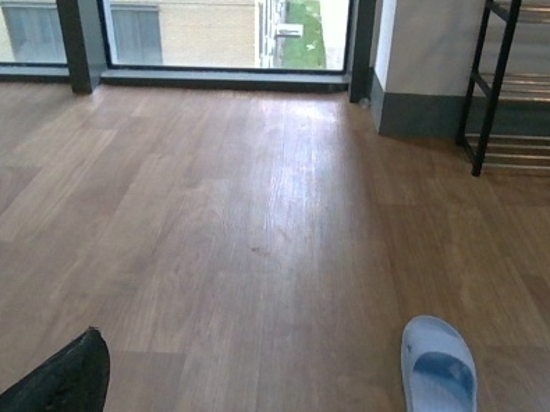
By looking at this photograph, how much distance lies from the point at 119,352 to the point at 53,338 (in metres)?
0.107

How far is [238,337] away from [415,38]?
0.927 m

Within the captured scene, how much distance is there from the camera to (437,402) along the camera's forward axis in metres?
0.657

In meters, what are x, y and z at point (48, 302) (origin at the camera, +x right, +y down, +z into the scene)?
(-0.358, 0.153, 0.871)

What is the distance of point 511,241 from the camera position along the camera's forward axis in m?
1.017

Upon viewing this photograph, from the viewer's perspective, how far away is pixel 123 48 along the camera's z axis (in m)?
1.845

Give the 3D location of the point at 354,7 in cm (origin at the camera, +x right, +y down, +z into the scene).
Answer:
(23.5, -58.4, 166.2)

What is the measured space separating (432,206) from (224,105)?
0.756 metres

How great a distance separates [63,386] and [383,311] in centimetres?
80.6

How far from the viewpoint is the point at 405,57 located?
1.405 meters

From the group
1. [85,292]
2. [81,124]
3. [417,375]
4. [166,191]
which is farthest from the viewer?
[81,124]

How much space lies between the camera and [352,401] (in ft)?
2.301

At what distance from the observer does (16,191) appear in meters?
1.184

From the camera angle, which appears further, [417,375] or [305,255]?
[305,255]

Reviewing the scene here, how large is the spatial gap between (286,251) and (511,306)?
0.383m

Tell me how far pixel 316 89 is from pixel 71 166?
0.804 m

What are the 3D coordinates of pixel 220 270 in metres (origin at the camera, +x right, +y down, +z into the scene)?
(-0.092, 0.110, 0.942)

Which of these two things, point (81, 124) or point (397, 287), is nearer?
point (397, 287)

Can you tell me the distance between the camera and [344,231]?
1047mm

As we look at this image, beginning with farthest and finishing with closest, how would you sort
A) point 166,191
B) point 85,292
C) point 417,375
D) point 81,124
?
point 81,124 > point 166,191 > point 85,292 > point 417,375

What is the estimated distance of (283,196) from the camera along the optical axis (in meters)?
1.168

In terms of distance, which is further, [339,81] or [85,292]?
[339,81]

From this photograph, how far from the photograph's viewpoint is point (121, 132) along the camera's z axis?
146.6 centimetres
